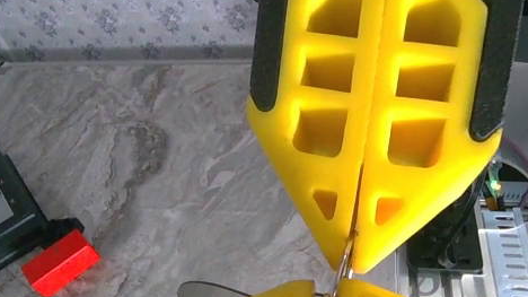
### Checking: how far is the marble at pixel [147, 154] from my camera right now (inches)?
About 22.2 inches.

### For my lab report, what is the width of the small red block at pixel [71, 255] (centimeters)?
About 3.8 centimeters.

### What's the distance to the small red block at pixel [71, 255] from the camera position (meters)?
About 0.432 meters.

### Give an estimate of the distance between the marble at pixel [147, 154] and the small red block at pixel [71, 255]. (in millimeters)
About 165 millimeters.

